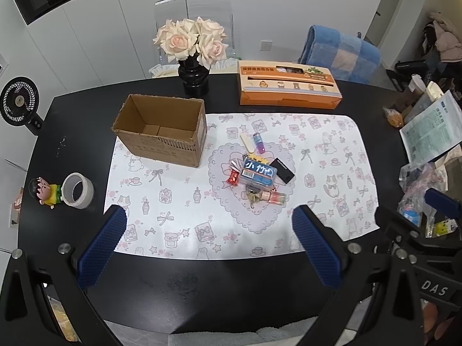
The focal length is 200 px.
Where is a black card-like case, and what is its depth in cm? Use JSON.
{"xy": [283, 169], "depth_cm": 48.1}
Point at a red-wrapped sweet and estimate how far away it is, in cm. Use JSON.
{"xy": [232, 177], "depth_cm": 47.5}
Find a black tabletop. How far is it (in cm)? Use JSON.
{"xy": [43, 135], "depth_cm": 58.4}
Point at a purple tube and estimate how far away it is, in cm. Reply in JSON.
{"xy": [258, 140], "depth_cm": 51.3}
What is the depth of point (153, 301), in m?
0.352
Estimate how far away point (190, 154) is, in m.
0.437
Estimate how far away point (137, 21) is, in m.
1.064
